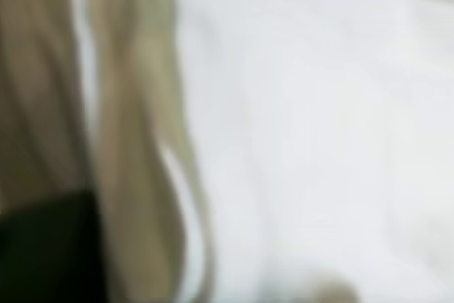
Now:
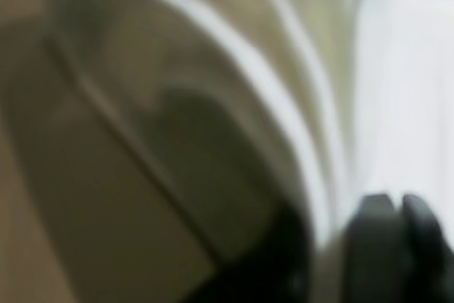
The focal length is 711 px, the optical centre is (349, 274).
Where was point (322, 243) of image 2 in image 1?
moved
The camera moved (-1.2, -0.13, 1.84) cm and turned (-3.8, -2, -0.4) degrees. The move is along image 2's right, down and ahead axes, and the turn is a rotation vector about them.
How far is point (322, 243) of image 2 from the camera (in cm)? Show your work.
Match in image 1: it moved, so can't triangulate
Depth by eye ≈ 10.6 cm
